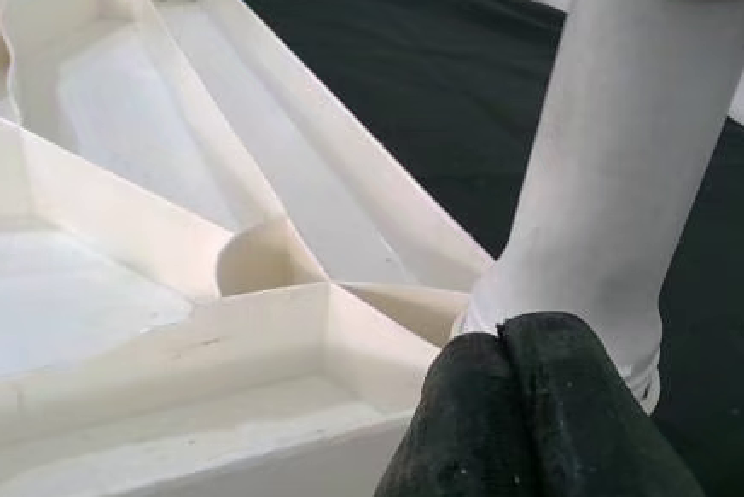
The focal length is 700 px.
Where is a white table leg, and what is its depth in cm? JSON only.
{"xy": [652, 55], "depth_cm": 12.8}
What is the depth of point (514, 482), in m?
0.064
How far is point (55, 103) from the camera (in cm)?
30.4
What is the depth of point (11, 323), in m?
0.192
